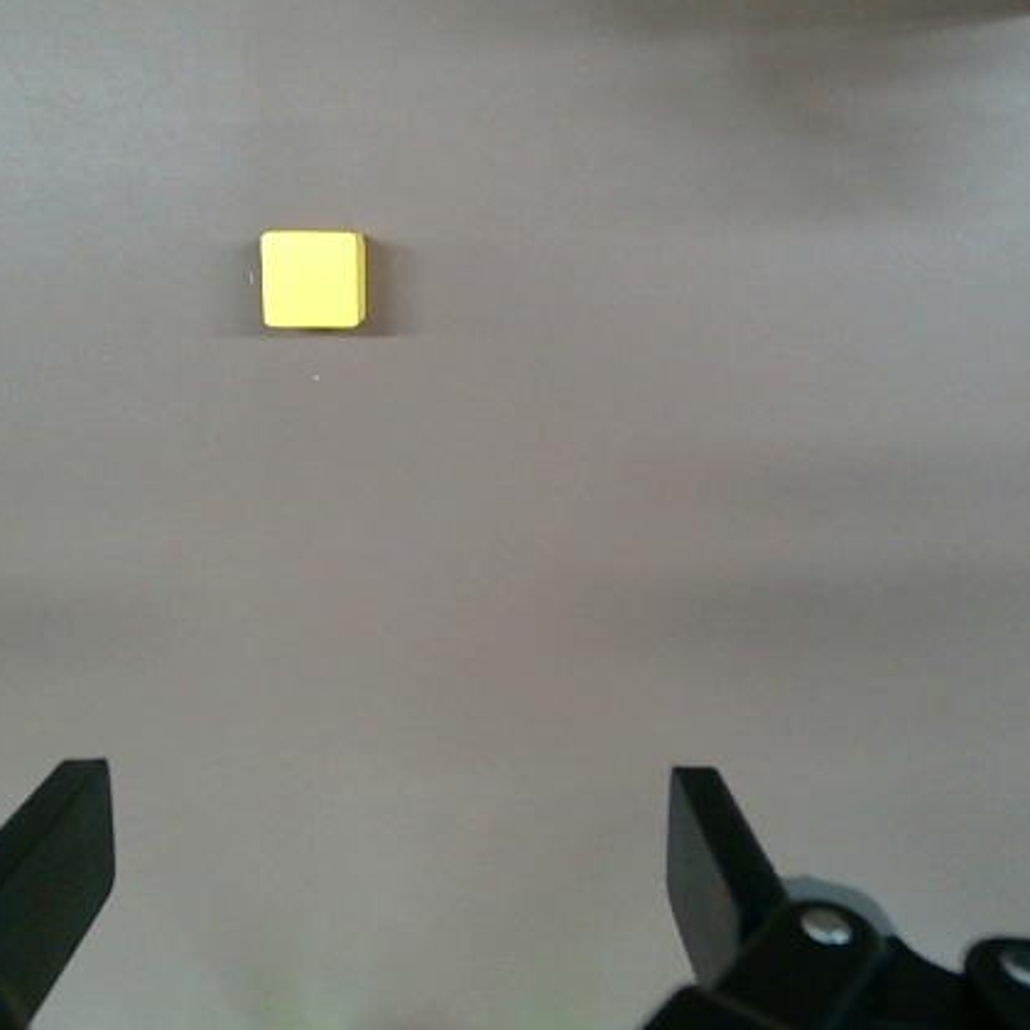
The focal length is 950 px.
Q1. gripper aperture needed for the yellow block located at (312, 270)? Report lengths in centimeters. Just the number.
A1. 5.3

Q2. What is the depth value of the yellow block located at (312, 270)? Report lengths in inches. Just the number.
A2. 19.6

